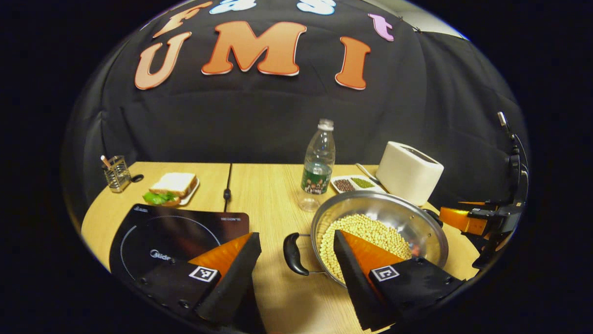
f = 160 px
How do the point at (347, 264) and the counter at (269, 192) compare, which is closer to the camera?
point at (347, 264)
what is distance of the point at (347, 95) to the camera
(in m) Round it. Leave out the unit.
0.57
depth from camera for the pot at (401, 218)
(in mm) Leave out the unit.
290
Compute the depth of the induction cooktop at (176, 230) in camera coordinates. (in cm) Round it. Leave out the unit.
19
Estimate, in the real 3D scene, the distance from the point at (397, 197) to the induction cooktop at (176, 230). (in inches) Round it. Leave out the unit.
18
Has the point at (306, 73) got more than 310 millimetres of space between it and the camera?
yes
